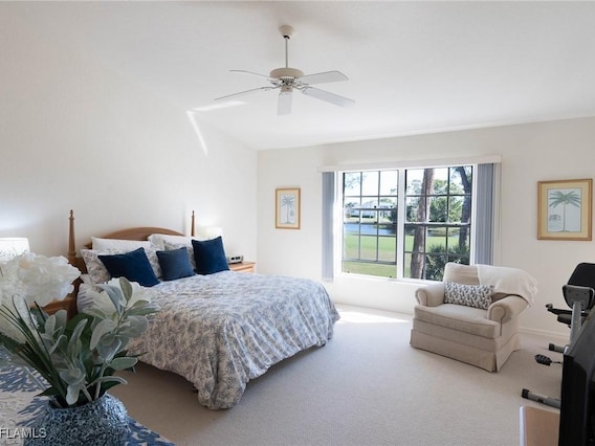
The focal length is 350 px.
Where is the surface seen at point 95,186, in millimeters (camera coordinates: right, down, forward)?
(-2237, -403, 3942)

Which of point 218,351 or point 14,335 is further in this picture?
point 218,351

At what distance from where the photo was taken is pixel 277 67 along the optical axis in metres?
3.35

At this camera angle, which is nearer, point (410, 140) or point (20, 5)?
point (20, 5)

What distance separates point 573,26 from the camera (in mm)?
2390

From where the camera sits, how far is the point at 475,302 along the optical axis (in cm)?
354

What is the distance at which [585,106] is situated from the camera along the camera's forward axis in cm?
350

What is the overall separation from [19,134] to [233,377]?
2.99m

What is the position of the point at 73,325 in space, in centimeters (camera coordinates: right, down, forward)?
(-51, 23, 81)

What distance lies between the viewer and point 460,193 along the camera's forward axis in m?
4.53

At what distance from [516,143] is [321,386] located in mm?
3550

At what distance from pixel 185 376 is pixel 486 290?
2959 mm

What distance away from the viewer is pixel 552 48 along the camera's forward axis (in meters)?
2.64

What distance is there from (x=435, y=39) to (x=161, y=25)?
7.52 ft

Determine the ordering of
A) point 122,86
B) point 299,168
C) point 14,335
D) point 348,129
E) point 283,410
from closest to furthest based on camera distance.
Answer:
point 14,335 → point 283,410 → point 122,86 → point 348,129 → point 299,168

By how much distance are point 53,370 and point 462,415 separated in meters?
2.56

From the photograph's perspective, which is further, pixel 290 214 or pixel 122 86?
pixel 290 214

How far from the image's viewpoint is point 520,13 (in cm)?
233

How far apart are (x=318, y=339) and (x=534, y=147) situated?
130 inches

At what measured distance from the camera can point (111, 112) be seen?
159 inches

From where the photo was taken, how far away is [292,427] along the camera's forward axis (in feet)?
7.50

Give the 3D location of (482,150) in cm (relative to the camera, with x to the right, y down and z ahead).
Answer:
(232, -91, 426)

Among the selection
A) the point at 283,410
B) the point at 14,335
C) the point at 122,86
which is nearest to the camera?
the point at 14,335
